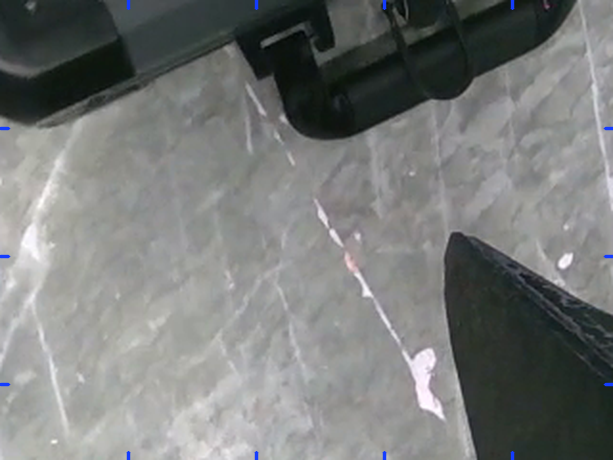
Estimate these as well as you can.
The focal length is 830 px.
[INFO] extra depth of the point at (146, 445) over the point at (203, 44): 10 cm.
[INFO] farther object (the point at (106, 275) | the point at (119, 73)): The point at (106, 275).
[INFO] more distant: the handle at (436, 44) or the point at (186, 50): The handle at (436, 44).
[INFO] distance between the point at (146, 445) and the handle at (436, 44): 21 cm.
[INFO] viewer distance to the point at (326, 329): 37 cm.
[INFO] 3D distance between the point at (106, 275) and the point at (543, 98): 21 cm.
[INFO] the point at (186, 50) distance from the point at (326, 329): 16 cm.
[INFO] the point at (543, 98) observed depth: 37 cm.
